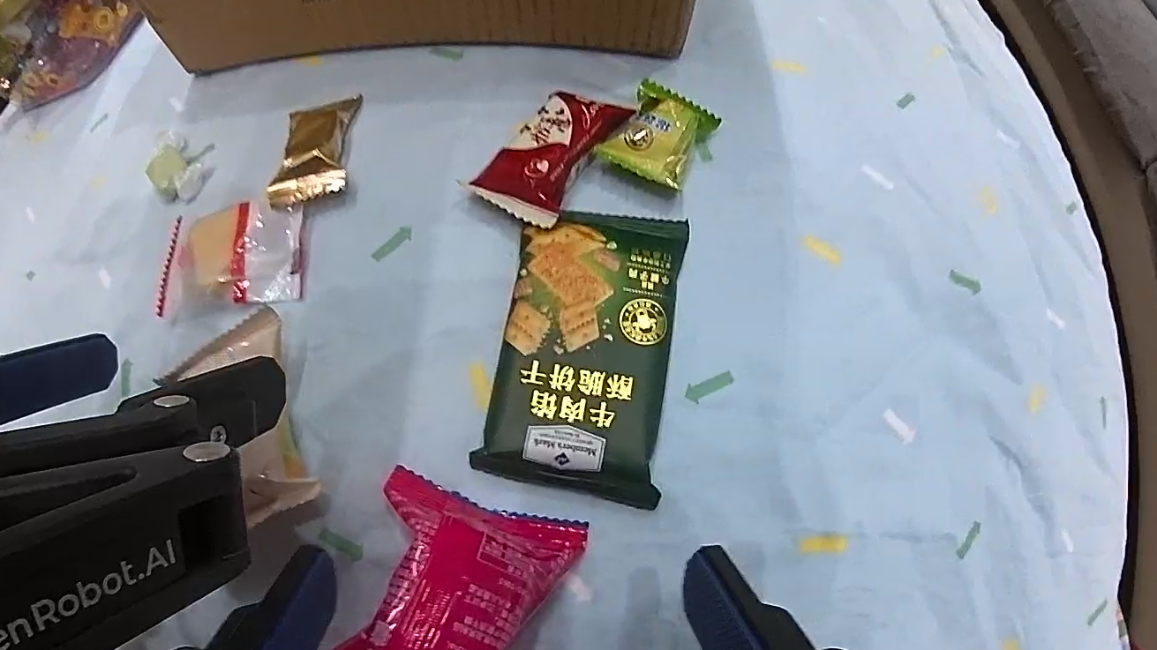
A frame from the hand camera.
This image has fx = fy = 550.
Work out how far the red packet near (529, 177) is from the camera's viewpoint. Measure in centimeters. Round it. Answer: 16 centimeters
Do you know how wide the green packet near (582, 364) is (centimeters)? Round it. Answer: 5 centimeters
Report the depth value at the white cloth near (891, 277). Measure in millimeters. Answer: 153 millimeters
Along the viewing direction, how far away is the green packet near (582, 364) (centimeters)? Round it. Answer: 15 centimeters
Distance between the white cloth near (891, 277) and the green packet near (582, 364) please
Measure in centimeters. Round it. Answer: 12 centimeters
